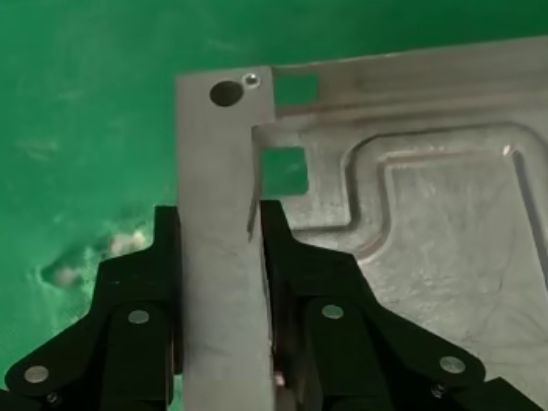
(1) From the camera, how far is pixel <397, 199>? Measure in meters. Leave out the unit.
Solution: 0.187
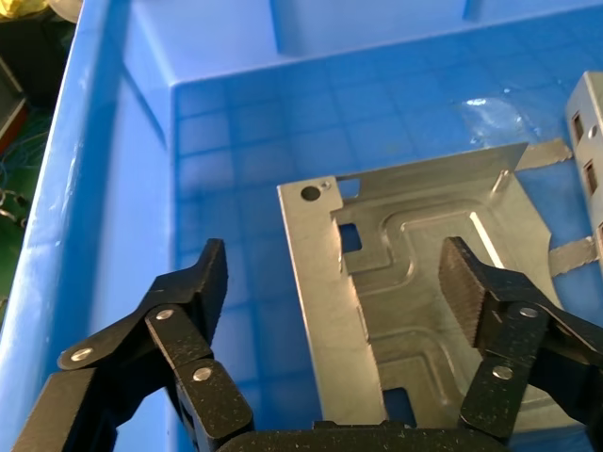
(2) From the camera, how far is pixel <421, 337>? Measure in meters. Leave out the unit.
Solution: 0.153
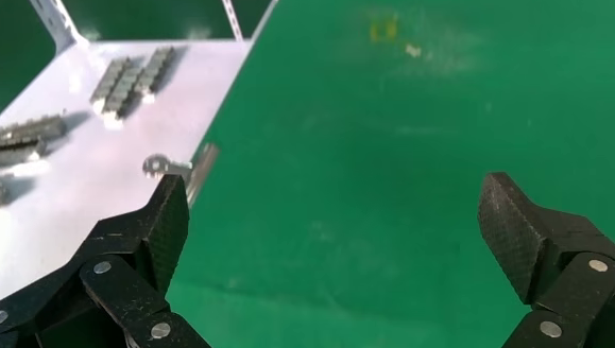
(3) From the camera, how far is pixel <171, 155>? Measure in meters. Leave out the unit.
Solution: 0.648
